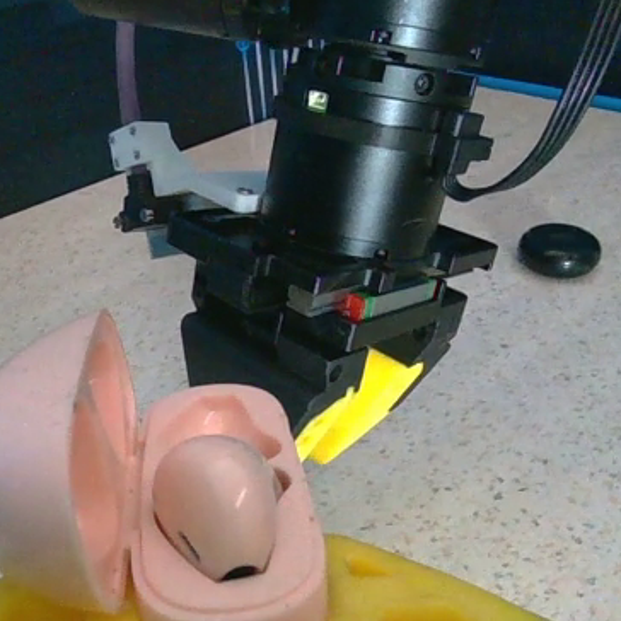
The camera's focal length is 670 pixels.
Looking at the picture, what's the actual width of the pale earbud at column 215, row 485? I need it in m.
0.013 meters
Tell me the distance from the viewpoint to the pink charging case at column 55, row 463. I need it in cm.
6.0 centimeters
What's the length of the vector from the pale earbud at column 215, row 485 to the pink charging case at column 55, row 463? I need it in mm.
16 millimeters
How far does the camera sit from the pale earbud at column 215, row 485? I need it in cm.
6.5 centimeters
